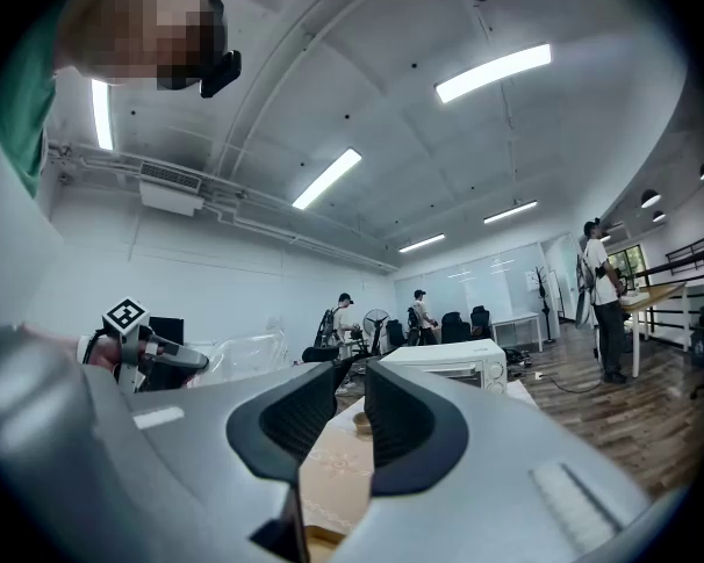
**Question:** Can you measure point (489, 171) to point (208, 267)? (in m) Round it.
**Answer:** 5.9 meters

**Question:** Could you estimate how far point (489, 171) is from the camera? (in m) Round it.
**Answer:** 2.9 meters

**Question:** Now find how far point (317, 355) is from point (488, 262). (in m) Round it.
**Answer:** 4.9 meters

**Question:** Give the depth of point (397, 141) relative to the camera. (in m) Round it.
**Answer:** 2.3 meters

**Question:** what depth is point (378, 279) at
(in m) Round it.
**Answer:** 5.7 meters

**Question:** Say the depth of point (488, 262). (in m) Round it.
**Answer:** 4.0 meters

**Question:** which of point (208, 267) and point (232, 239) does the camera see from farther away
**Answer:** point (232, 239)

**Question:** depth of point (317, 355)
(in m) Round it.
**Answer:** 1.2 meters

